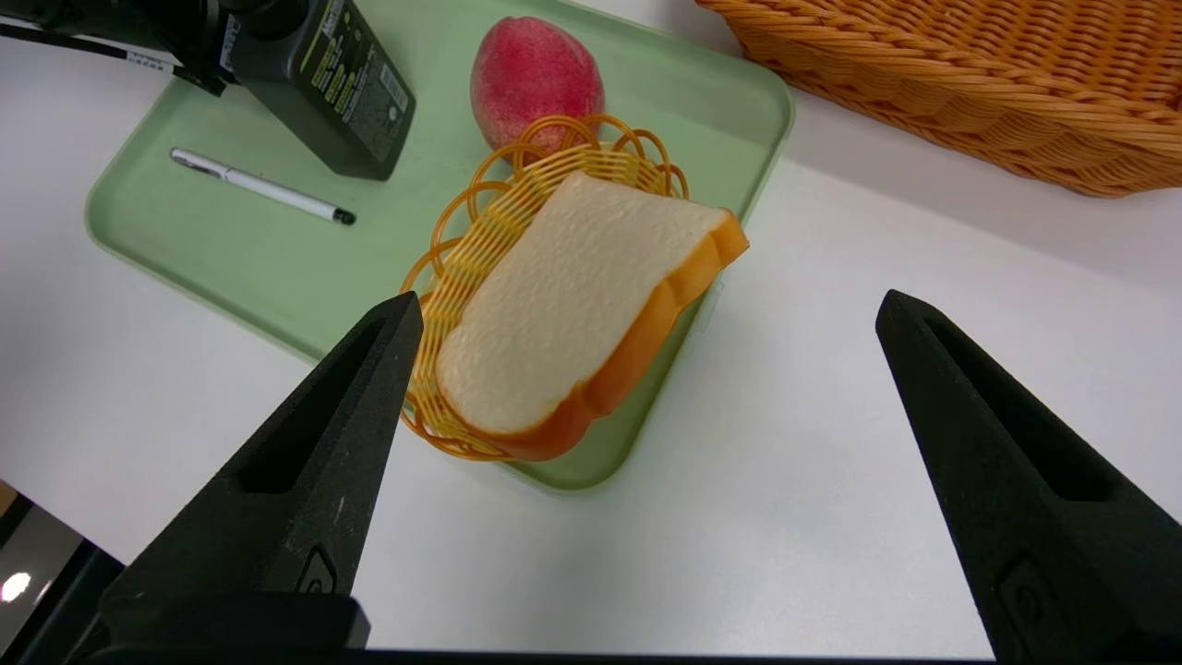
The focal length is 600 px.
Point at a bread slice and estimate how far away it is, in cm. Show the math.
Location: (621, 252)
Opposite edges: (477, 432), (668, 198)
Apparent span = √((668 - 477)² + (432 - 198)²) = 302 px
Physical span ≈ 12.7 cm
Depth = focal length · physical span / apparent span = 600 · 12.7 / 302 = 25.2 cm
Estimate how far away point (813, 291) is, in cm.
32.0
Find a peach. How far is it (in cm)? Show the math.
Location: (536, 72)
Opposite edges: (470, 94), (588, 52)
Apparent span = √((588 - 470)² + (94 - 52)²) = 125 px
Physical span ≈ 6.4 cm
Depth = focal length · physical span / apparent span = 600 · 6.4 / 125 = 30.7 cm
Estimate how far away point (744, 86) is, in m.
0.35
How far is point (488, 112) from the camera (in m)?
0.31
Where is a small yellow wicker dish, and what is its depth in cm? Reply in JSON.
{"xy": [499, 201], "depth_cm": 30.4}
